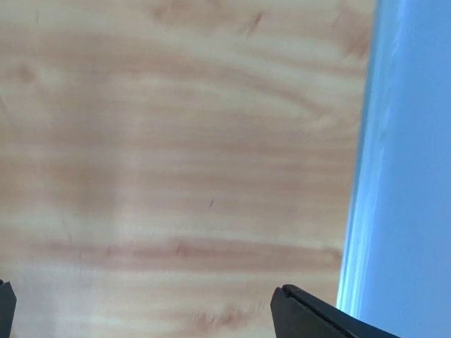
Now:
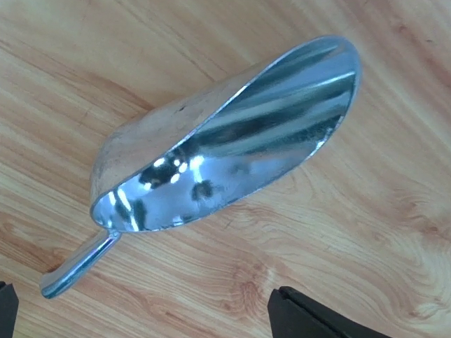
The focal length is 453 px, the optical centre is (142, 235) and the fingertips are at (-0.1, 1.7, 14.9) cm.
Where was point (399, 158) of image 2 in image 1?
[170, 302]
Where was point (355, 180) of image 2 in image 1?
[157, 329]
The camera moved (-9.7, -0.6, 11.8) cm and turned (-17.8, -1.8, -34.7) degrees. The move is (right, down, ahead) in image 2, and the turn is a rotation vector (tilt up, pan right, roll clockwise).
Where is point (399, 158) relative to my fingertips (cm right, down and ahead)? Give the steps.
Match in image 1: (170, 302)
Lens distortion: small
Corrected for the turn = (170, 302) rotated by (17.8, 1.8, 34.7) degrees = (182, 177)
Parallax in x = 182 - 399 = -217 px
Pixels from centre = 182 - 142 = 40 px
Depth = (focal length * move right - pixels from centre * move ahead) / parallax = (453 * (-9.7) - 40 * 11.8) / (-217) = (-4394.1 - 472) / (-217) = -4866.1 / (-217) = 22.4 cm
Right of the camera = (x - centre x) * depth / focal length = (399 - 142) * 22.4 / 453 = 12.7 cm
Down from the camera = (y - centre y) * depth / focal length = (158 - 235) * 22.4 / 453 = -3.8 cm
Offset = (right, down, depth) - fingertips = (12.7, -3.8, 22.4) - (-0.1, 1.7, 14.9) = (12.8, -5.5, 7.5) cm
Would closing now pinch that exact spot? no
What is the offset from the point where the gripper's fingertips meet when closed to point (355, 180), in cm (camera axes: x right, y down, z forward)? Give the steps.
Match in image 1: (157, 329)
Lens distortion: small
Corrected for the turn = (157, 329) rotated by (17.8, 1.8, 34.7) degrees = (156, 191)
Parallax in x = 156 - 355 = -199 px
Pixels from centre = 156 - 142 = 14 px
Depth = (focal length * move right - pixels from centre * move ahead) / parallax = (453 * (-9.7) - 14 * 11.8) / (-199) = (-4394.1 - 165.2) / (-199) = -4559.3 / (-199) = 22.9 cm
Right of the camera = (x - centre x) * depth / focal length = (355 - 142) * 22.9 / 453 = 10.8 cm
Down from the camera = (y - centre y) * depth / focal length = (180 - 235) * 22.9 / 453 = -2.8 cm
Offset = (right, down, depth) - fingertips = (10.8, -2.8, 22.9) - (-0.1, 1.7, 14.9) = (10.9, -4.5, 8.0) cm
Would closing now pinch that exact spot? no
